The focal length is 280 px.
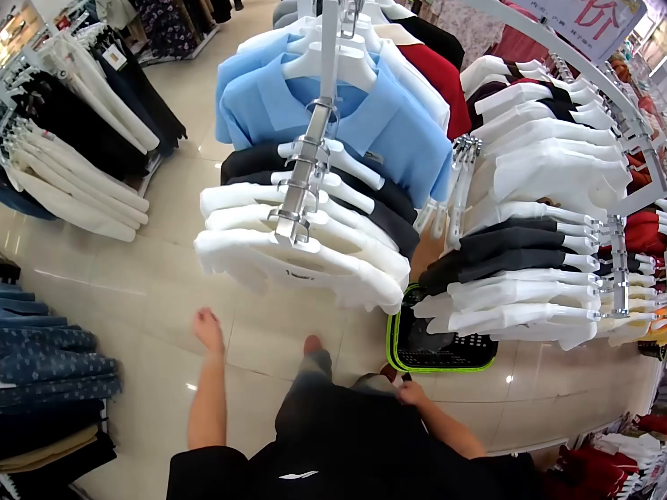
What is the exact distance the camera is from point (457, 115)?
1.624 feet

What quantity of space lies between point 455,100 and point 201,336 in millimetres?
760

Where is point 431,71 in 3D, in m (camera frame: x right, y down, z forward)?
(0.179, -0.321, 0.398)

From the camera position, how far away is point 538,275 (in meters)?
0.454

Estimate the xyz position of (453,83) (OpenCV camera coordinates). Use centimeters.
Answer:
(22.9, -31.4, 41.6)

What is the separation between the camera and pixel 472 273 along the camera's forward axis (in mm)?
568

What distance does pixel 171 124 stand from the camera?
1.474 m

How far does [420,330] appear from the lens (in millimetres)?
1397

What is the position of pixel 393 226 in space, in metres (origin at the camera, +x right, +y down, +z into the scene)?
(0.108, -0.042, 0.484)

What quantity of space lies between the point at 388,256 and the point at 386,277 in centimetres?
3.5

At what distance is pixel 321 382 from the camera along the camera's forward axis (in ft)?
2.280

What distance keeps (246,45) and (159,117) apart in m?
1.428

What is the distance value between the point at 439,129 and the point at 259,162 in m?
0.316

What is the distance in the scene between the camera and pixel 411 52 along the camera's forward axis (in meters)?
0.377

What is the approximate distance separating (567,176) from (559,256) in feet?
0.571

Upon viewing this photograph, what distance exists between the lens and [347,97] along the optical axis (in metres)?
0.388

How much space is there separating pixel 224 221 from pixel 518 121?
677mm

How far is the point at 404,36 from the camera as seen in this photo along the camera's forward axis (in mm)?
358
